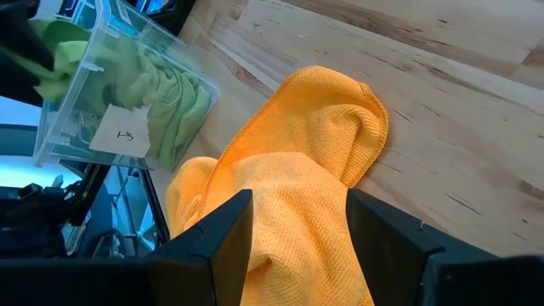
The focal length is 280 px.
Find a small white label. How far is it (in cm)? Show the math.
Pixel: (121, 136)
Endpoints: (99, 124), (147, 133)
Span in pixels = √((147 - 99)² + (133 - 124)²) = 49 px
Real span ≈ 5.3 cm
Distance = focal length · real span / span in pixels = 280 · 5.3 / 49 = 30.3 cm
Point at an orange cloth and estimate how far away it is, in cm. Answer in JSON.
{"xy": [303, 151], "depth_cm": 23.5}
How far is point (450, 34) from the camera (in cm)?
18.3
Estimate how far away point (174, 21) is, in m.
0.506
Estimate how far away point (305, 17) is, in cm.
28.7
